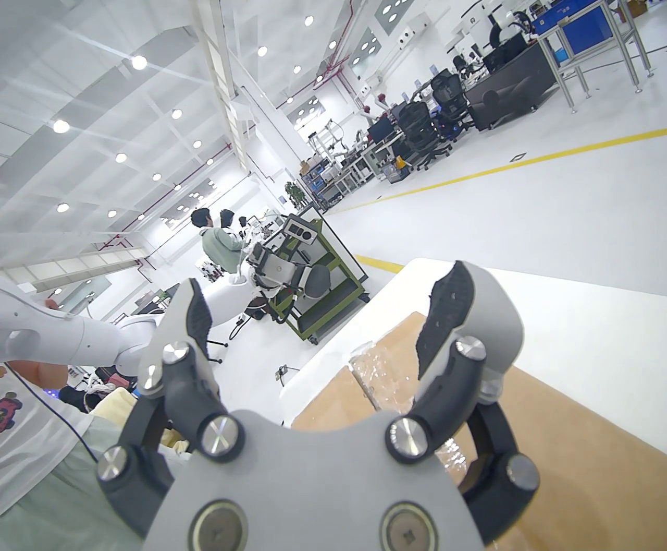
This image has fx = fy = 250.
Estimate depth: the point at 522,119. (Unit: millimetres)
It's about 2738 mm away.
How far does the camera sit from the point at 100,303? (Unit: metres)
Somewhere near 4.994 m.
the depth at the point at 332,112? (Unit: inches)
About 235.1 in.
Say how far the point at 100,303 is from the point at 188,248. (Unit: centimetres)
About 209.2 cm.
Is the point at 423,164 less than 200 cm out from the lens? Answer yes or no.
no
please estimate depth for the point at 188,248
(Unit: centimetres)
564.8 cm, roughly.
